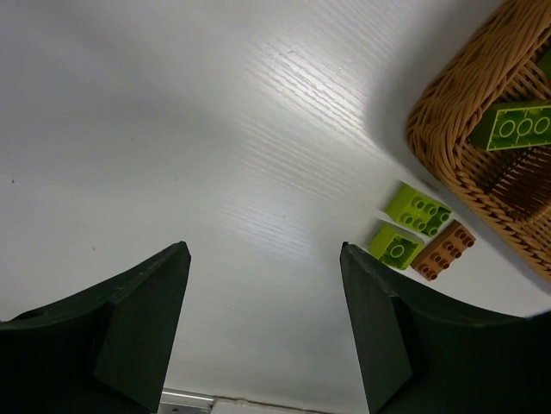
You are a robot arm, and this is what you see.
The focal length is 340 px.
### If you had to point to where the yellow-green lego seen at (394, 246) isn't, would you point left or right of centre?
left

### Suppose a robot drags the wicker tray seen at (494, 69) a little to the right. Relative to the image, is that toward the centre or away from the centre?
away from the centre

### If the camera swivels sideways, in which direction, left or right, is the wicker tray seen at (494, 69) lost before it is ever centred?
left

